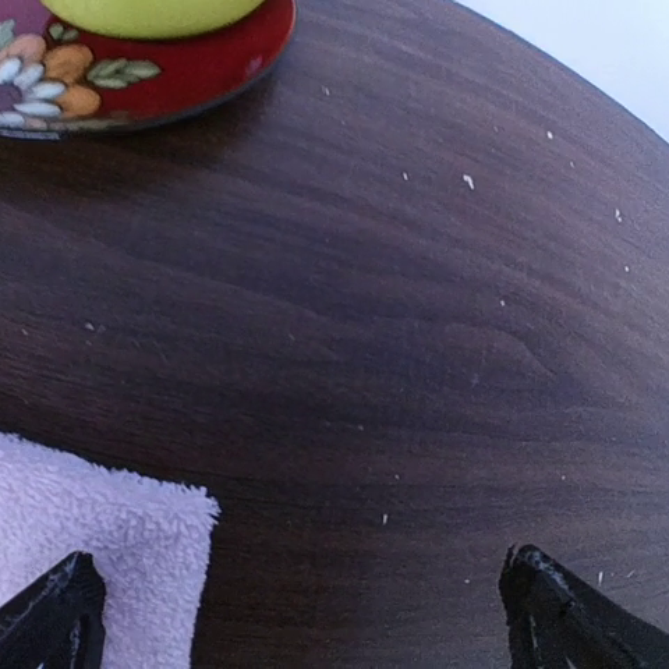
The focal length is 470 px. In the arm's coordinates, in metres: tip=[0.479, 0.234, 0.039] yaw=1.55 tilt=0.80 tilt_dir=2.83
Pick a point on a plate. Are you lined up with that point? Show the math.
Plate: at (0, 66)
Going straight down, the gripper lands at: (276, 568)
Gap right in the picture ≈ -0.106 m
Gap up in the picture ≈ 0.153 m
Picture right, in the arm's axes = (cos(yaw), sin(yaw)) = (cos(1.55), sin(1.55)) = (0.021, 1.000)
Picture up, in the arm's axes = (-sin(yaw), cos(yaw)) = (-1.000, 0.021)
Move = gap right * picture right + gap up * picture up = -0.106 * (0.021, 1.000) + 0.153 * (-1.000, 0.021) = (-0.155, -0.103) m
New position = tip + move = (0.479, 0.234) + (-0.155, -0.103) = (0.324, 0.131) m
Length of the move = sqrt((-0.155)^2 + (-0.103)^2) = 0.186 m
Lined up (within 0.02 m)? 0.186 >= 0.02, so no
